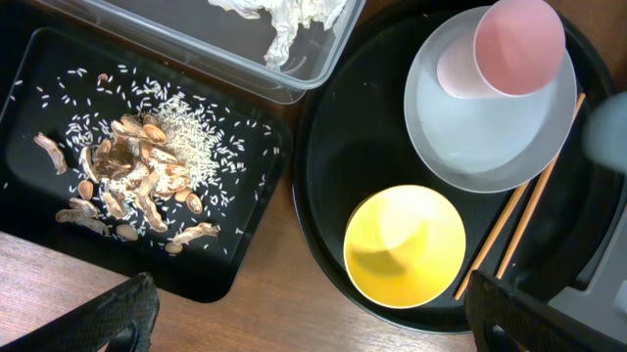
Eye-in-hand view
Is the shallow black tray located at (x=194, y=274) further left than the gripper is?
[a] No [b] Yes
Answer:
b
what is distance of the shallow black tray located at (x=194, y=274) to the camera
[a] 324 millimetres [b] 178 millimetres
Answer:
a
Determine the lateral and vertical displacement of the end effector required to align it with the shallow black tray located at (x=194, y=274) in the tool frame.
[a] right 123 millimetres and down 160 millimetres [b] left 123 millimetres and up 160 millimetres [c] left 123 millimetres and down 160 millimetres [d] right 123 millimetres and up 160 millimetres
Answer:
c
